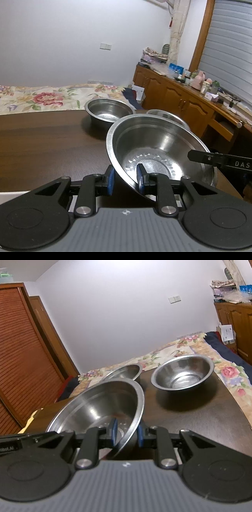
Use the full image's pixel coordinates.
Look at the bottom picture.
How far is it from the spot at pixel (55,401) over to the shallow steel dish near (124,371), in meters? Leave out the unit.
1.07
Find the distance between the spot at pixel (142,299) and the camera. Measure in meters. Leave out the unit.
1.78
Please tell me the depth of the shallow steel dish near (124,371) as seen from the camera. Measure in meters. Leave out the unit.
0.41
When you look at this photo, can you tell me which of the two, the spot at pixel (25,409) or the spot at pixel (220,324), is positioned farther away from the camera that took it?
spot at pixel (220,324)
Distance from camera to the spot at pixel (54,362): does it exceed 3 meters?
No
How far would I have to move to get from the spot at pixel (242,392) to the spot at pixel (142,299) in a straight line, in meters? Leave out the unit.
1.83
does the spot at pixel (55,401) sit further than 2 meters away from the lens
No
